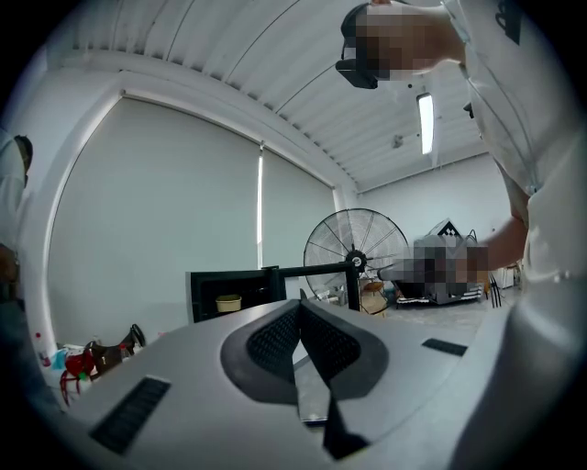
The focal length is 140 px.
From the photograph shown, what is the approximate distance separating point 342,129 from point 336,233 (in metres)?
1.729

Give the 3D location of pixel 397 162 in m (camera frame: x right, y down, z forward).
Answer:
(2.053, -1.407, 2.232)

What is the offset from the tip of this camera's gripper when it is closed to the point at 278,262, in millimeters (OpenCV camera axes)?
(-186, 267, 1340)

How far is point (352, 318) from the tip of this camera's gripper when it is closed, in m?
0.045

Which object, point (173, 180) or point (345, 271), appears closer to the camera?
point (345, 271)

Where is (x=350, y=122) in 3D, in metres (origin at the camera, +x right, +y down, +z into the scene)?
(0.785, -1.559, 1.571)

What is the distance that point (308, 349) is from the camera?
0.287 feet

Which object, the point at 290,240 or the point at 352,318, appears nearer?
the point at 352,318

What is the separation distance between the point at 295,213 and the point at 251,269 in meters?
0.922

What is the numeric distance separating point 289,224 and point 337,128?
1.580 metres

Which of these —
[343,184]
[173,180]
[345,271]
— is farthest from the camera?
[343,184]

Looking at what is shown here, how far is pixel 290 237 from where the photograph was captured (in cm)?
164.1

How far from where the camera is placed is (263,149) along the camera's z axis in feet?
5.266

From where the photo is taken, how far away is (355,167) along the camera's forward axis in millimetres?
2567

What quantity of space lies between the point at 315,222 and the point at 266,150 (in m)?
1.227

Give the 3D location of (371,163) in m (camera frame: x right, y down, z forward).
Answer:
(1.513, -1.382, 2.396)

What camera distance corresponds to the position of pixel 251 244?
127.5 cm

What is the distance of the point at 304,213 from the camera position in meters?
1.921

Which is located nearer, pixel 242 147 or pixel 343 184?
pixel 242 147

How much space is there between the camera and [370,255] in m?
0.907

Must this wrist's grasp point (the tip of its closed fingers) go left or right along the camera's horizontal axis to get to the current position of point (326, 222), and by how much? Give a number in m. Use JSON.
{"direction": "right", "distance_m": 0.236}

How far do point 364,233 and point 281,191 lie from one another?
1.133 metres

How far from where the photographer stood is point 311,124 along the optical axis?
5.454 feet

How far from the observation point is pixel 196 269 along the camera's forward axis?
89.2cm

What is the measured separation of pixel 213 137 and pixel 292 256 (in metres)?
1.567

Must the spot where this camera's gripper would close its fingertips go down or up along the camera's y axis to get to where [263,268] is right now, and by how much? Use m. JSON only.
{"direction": "down", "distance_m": 0.133}

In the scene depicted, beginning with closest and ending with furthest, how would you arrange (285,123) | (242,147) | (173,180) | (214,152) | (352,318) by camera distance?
(352,318), (173,180), (214,152), (242,147), (285,123)
